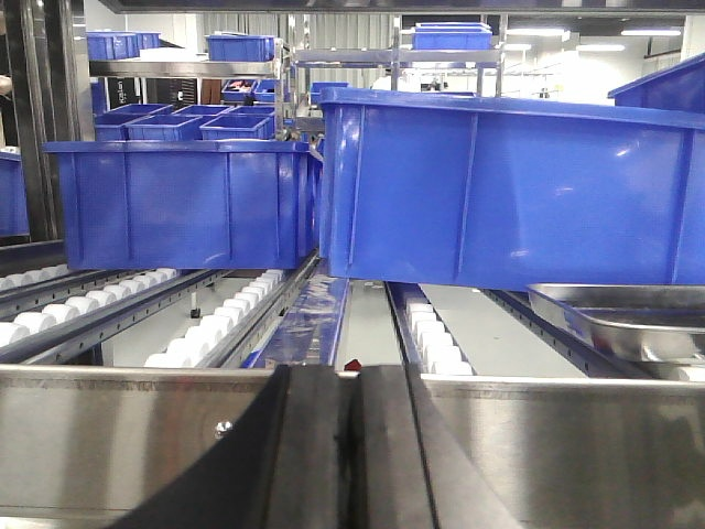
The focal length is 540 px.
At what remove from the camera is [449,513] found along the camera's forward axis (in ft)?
0.218

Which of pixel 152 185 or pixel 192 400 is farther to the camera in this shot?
pixel 152 185

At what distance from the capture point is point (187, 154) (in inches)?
27.58

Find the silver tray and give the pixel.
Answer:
(622,320)

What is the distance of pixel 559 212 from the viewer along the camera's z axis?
512 mm

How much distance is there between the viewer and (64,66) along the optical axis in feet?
2.904

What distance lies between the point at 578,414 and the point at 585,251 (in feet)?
1.052

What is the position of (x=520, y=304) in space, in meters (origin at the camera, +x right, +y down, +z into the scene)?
(0.175, 0.061, 0.527)

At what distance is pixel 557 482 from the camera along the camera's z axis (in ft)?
0.754

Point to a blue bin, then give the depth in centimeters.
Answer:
[496,187], 50.3 centimeters

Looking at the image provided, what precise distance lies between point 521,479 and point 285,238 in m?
0.531

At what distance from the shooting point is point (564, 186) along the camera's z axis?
0.508 meters

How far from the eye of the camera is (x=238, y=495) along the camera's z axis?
0.225ft

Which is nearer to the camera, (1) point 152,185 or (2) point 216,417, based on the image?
(2) point 216,417

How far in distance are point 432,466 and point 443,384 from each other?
16.4 cm

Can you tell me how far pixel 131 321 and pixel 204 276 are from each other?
18.5 cm

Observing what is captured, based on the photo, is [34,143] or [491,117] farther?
[34,143]

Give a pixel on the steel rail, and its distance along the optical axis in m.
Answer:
(133, 431), 0.236 m

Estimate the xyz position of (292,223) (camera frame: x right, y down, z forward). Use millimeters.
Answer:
(-62, -24, 728)

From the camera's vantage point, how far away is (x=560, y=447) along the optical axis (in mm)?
231
